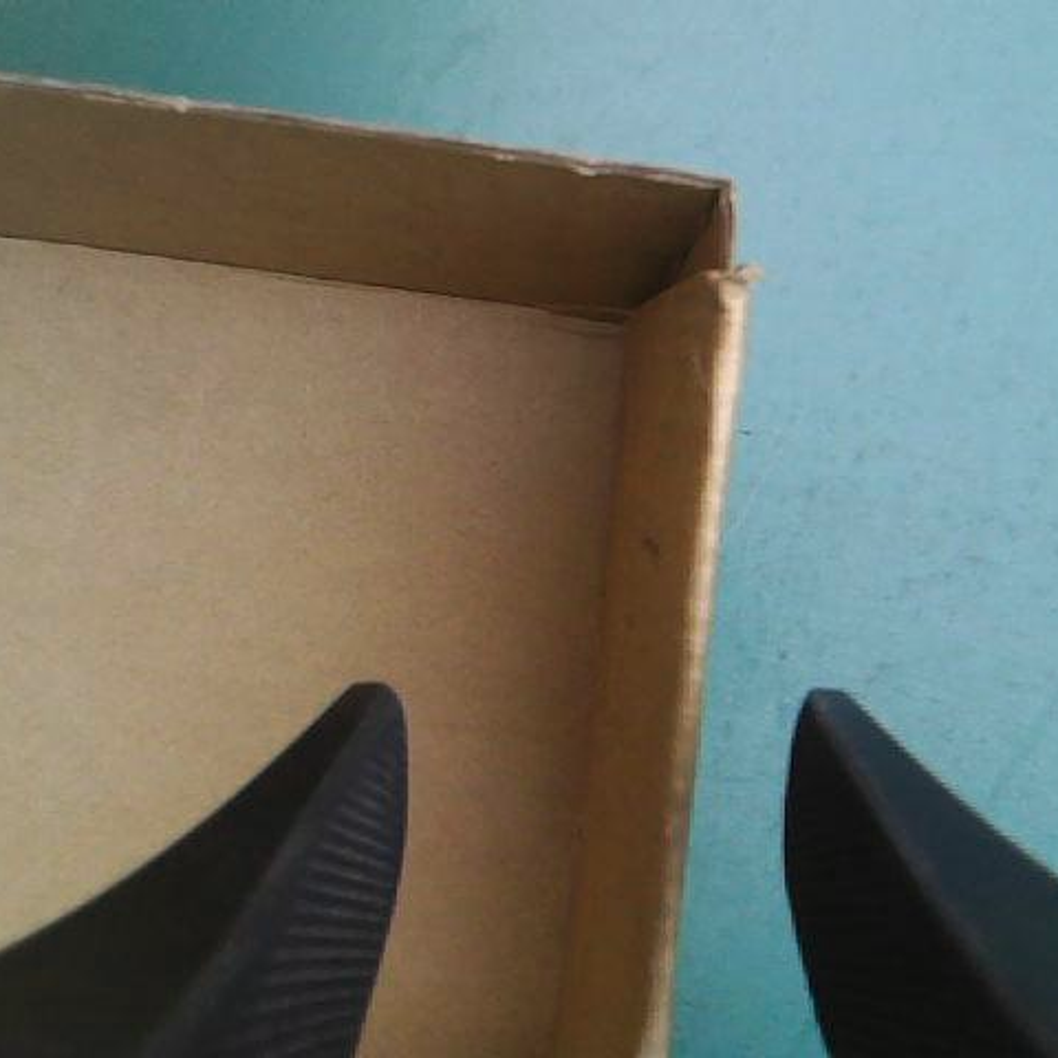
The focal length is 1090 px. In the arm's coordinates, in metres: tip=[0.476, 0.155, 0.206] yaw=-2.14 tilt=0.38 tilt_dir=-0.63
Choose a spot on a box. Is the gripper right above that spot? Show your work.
Box: pixel (276, 408)
Where the gripper would land: (575, 634)
Gap right in the image ≈ -0.065 m
Gap up in the image ≈ 0.048 m
Image right, in the arm's axes = (cos(yaw), sin(yaw)) = (cos(-2.14), sin(-2.14)) = (-0.539, -0.842)
Image up, in the arm's axes = (-sin(yaw), cos(yaw)) = (0.842, -0.539)
Move = gap right × image right + gap up × image up = -0.065 × (-0.539, -0.842) + 0.048 × (0.842, -0.539) = (0.075, 0.029) m
Goal = tip + move = (0.476, 0.155) + (0.075, 0.029) = (0.551, 0.184) m
Length of the move = √(0.075² + 0.029²) = 0.080 m
Lined up (within 0.02 m)? 0.080 ≥ 0.02, so no
